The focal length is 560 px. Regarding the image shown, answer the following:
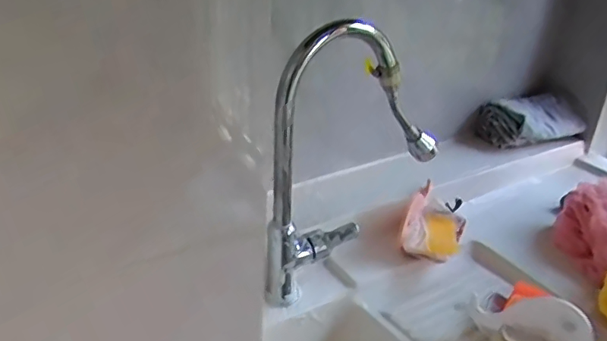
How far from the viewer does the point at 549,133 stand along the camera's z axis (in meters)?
1.159

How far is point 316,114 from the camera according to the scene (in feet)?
3.201

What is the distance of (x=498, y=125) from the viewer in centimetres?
113.3

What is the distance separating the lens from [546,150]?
1.129 m

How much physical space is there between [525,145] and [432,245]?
0.374 m

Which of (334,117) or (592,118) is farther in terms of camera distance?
(592,118)

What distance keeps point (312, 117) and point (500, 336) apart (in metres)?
0.476

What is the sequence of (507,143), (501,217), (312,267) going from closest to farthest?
(312,267) → (501,217) → (507,143)

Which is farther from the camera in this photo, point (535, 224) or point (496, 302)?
point (535, 224)

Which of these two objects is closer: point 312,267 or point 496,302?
point 496,302

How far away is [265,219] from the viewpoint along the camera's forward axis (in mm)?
743

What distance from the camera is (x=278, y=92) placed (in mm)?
667

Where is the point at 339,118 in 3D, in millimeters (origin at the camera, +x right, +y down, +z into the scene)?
(60, -87, 943)

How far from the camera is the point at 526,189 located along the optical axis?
1.028 meters

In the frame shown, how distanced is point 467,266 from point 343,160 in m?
0.277

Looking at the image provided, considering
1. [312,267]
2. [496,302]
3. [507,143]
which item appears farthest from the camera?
[507,143]

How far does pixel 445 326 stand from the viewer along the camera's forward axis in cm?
75.7

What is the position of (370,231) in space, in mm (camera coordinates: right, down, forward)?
(106, 97, 890)

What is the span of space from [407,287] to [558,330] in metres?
0.218

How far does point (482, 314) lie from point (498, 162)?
0.511 metres

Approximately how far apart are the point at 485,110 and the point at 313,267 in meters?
0.508

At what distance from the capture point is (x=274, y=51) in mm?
638

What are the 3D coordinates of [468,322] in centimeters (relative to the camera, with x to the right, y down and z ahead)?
(21.8, 20.1, 74.3)
